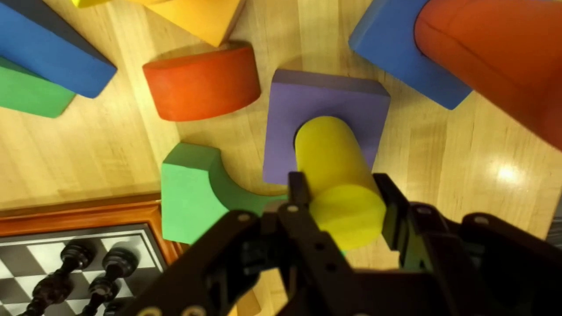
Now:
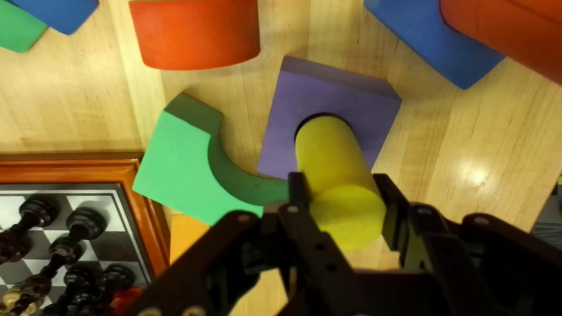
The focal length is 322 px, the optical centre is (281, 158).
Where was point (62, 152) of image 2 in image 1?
[94, 199]
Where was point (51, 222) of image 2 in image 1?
[88, 264]
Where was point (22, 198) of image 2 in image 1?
[62, 244]
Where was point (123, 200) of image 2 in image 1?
[151, 238]
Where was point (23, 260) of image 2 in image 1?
[66, 302]
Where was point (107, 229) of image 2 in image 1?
[139, 266]
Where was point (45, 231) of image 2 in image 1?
[84, 273]
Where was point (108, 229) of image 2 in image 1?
[140, 266]
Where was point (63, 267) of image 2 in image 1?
[102, 305]
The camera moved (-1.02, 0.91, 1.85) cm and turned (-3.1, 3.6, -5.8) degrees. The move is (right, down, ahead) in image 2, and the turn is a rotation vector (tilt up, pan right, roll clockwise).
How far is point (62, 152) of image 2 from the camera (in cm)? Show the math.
In image 1: (94, 199)
Lens distortion: small
Without the rotation = (94, 199) rotated by (3.1, -3.6, 5.8) degrees = (64, 162)
Shift in y = 162 - 152 = 10 px
Pixels from centre = 162 - 158 = 4 px
Depth = (focal length * move down - pixels from centre * move ahead) / shift = (322 * 0.91 - 4 * 1.85) / 10 = (293.02 - 7.4) / 10 = 285.62 / 10 = 28.6 cm
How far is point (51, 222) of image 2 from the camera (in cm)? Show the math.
In image 1: (88, 264)
Lens distortion: small
Without the rotation = (88, 264) rotated by (3.1, -3.6, 5.8) degrees = (53, 228)
Shift in y = 228 - 222 = 6 px, too small to triangulate
Depth by eye: about 28.3 cm
